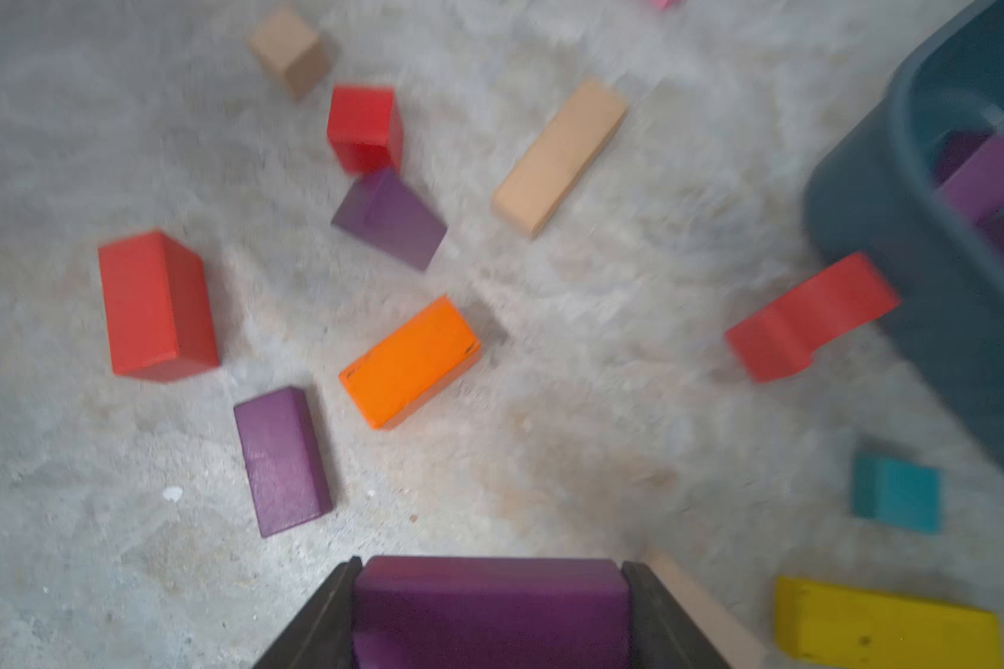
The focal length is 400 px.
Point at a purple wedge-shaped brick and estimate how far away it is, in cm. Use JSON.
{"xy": [383, 213], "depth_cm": 19.2}
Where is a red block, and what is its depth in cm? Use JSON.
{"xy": [158, 309], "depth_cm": 17.8}
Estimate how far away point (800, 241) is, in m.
0.22
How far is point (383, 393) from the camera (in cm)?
17.2
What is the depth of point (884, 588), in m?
0.19
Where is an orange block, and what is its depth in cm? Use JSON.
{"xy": [418, 361], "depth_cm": 17.5}
